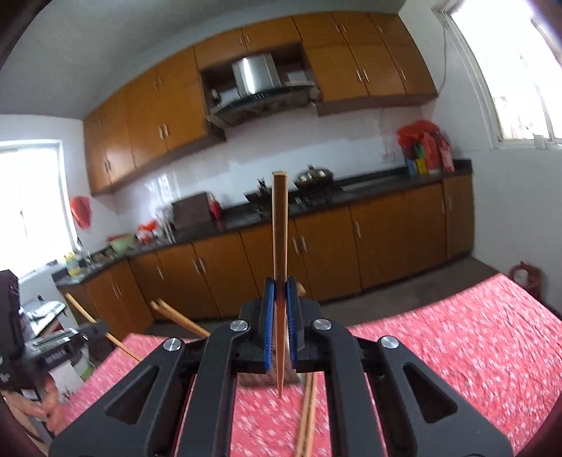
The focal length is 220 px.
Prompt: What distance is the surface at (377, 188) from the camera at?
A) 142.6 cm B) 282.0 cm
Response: A

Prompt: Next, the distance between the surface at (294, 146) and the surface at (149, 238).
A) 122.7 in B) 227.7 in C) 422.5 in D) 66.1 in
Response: D

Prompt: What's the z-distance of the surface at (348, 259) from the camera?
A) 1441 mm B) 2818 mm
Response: A

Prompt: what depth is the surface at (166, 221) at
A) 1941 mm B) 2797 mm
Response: A

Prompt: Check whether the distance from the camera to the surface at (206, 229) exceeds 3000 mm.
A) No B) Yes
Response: A

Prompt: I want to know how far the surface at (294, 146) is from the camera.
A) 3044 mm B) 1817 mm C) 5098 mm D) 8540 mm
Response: B

